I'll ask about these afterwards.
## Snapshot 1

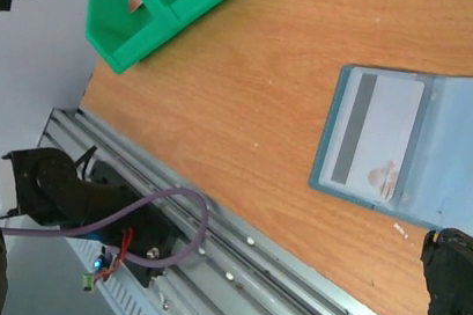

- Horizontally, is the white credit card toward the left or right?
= right
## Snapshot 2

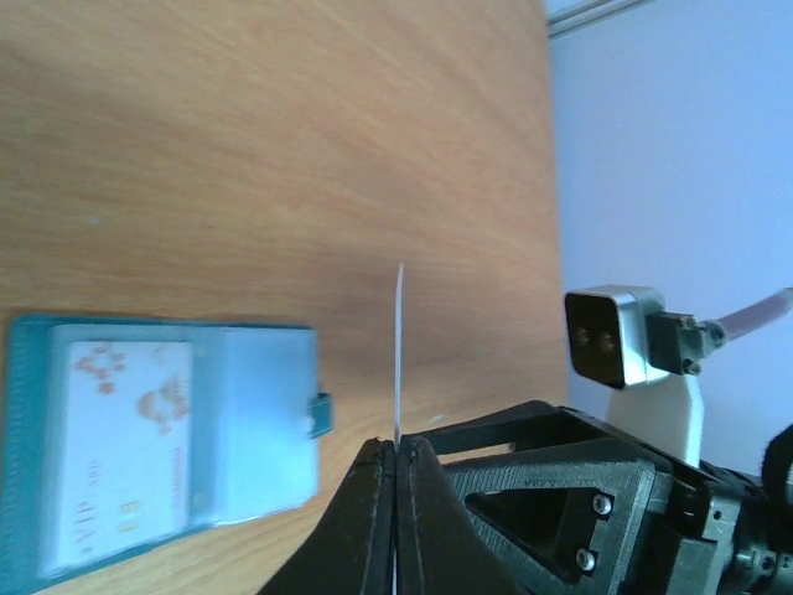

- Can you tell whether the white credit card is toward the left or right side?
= left
